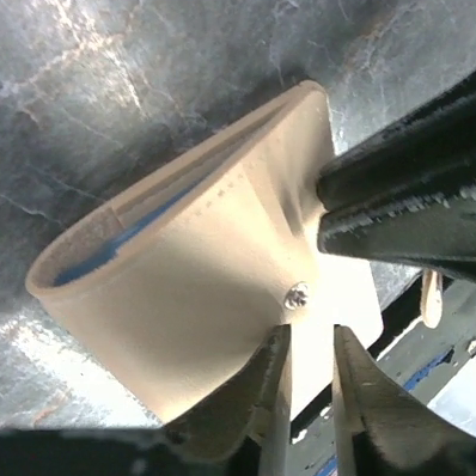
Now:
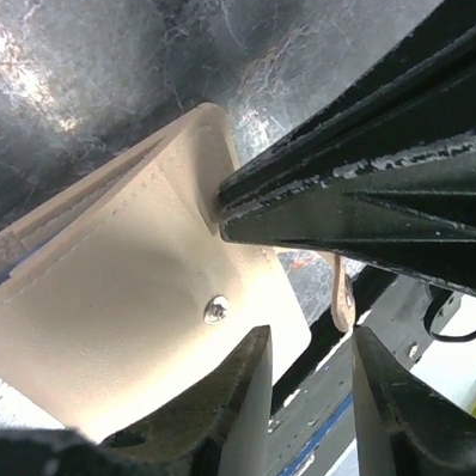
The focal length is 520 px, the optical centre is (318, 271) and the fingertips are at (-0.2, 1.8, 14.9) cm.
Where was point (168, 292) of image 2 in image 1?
[256, 277]
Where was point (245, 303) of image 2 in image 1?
[328, 291]
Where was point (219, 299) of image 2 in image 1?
[301, 286]
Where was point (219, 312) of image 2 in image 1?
[300, 299]
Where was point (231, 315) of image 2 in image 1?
[313, 303]
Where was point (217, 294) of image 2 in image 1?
[300, 281]
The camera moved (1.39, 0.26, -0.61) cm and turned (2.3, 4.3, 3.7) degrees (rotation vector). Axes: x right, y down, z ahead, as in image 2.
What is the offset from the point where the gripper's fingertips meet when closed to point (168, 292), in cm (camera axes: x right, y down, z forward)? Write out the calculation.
Match in image 1: (256, 277)
Lens distortion: small
Without the rotation = (256, 277) rotated by (-2.3, -4.3, -3.7) degrees = (217, 303)
Shift in x = 217 − 168 = 49 px
Pixels from centre = 217 − 318 = -101 px
Depth = (focal length × move right − pixels from centre × move ahead) ÷ shift = (520 × 1.39 − (-101) × (-0.61)) ÷ 49 = (722.8 − 61.61) ÷ 49 = 661.19 ÷ 49 = 13.5 cm
Right of the camera = (x − centre x) × depth ÷ focal length = (168 − 318) × 13.5 ÷ 520 = -3.9 cm
Down from the camera = (y − centre y) × depth ÷ focal length = (292 − 271) × 13.5 ÷ 520 = 0.5 cm
Offset = (right, down, depth) − fingertips = (-3.9, 0.5, 13.5) − (-0.2, 1.8, 14.9) = (-3.7, -1.3, -1.4) cm
Between the fingers? no
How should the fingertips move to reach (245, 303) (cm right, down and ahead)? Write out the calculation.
Match in image 1: (328, 291)
Lens distortion: small
Without the rotation = (328, 291) rotated by (-2.3, -4.3, -3.7) degrees = (291, 313)
Shift in x = 291 − 245 = 46 px
Pixels from centre = 291 − 318 = -27 px
Depth = (focal length × move right − pixels from centre × move ahead) ÷ shift = (520 × 1.39 − (-27) × (-0.61)) ÷ 46 = (722.8 − 16.47) ÷ 46 = 706.33 ÷ 46 = 15.4 cm
Right of the camera = (x − centre x) × depth ÷ focal length = (245 − 318) × 15.4 ÷ 520 = -2.2 cm
Down from the camera = (y − centre y) × depth ÷ focal length = (303 − 271) × 15.4 ÷ 520 = 0.9 cm
Offset = (right, down, depth) − fingertips = (-2.2, 0.9, 15.4) − (-0.2, 1.8, 14.9) = (-2.0, -0.9, 0.5) cm
Between the fingers? maybe
